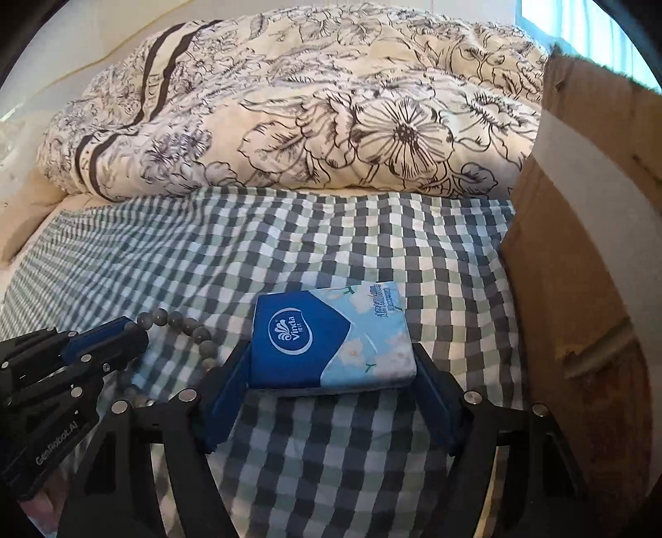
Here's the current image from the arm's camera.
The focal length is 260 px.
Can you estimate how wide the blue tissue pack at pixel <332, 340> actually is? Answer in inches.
2.8 in

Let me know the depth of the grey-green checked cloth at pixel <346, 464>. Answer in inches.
3.7 in

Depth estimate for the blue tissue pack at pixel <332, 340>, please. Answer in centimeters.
10.7 cm

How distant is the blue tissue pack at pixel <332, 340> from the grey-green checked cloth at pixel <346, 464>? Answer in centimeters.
5.9 cm

